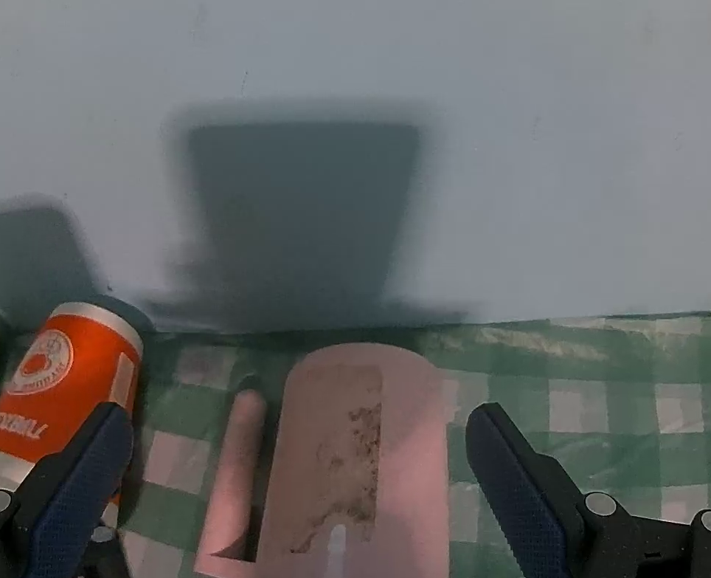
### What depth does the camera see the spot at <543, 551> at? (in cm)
6.8

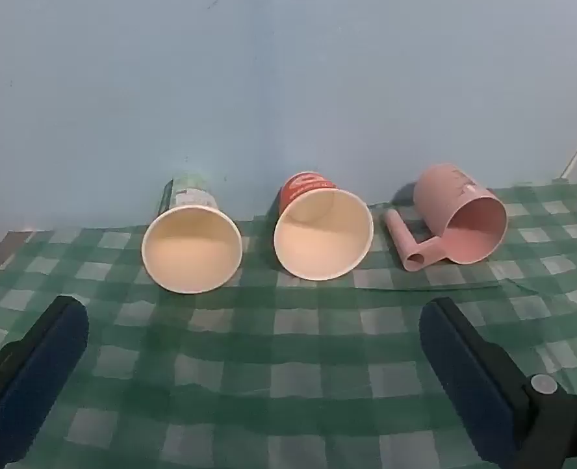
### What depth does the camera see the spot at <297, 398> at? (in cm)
25.9

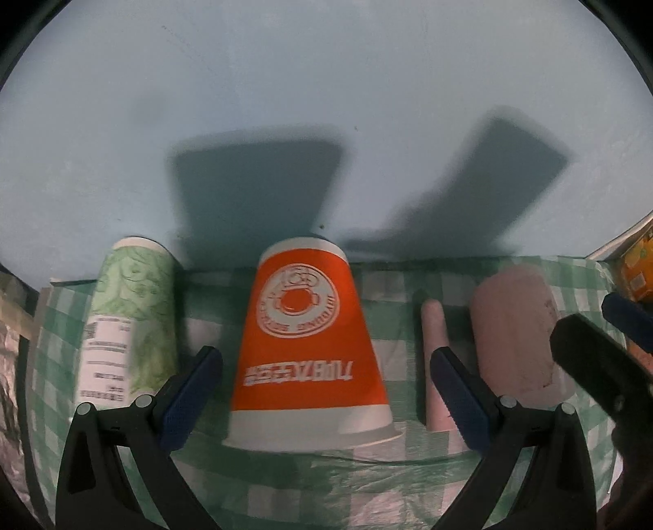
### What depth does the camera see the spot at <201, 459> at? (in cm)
11.9

